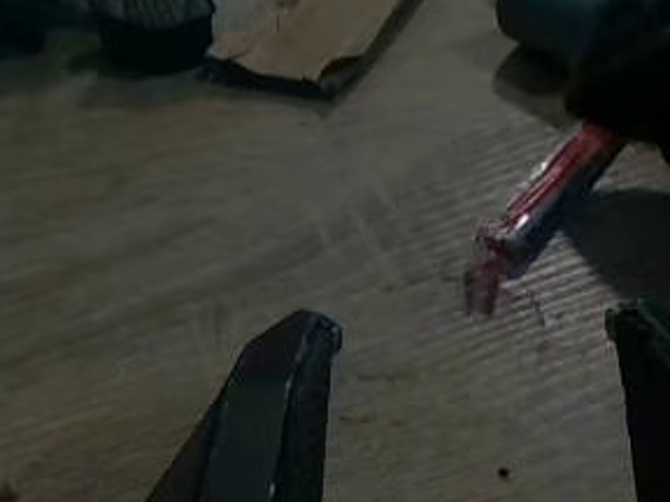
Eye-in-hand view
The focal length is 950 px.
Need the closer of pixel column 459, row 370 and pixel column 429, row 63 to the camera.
pixel column 459, row 370
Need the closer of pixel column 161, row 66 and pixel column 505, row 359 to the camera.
pixel column 505, row 359
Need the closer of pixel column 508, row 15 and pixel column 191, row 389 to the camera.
pixel column 191, row 389
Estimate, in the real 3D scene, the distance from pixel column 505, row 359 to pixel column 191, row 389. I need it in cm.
5.8 centimetres
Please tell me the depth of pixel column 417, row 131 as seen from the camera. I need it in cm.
23.1 centimetres
